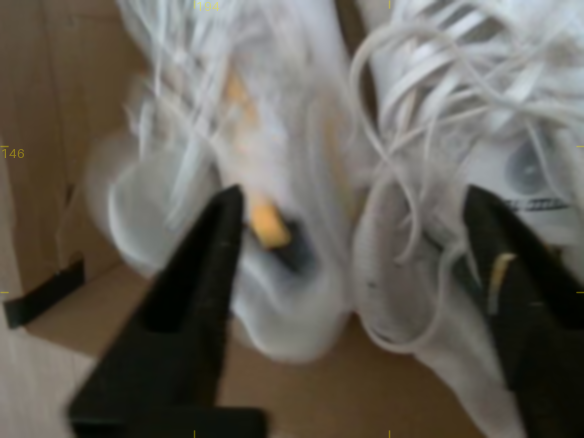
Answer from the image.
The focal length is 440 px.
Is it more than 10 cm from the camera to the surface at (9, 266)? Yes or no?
yes
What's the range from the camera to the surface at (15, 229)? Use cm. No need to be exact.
22
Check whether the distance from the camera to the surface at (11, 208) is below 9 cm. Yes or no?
no
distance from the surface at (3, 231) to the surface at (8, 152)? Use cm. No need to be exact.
4
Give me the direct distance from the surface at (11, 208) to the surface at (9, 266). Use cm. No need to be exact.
3
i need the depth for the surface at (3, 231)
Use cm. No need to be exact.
22
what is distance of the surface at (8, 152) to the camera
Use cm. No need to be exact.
21
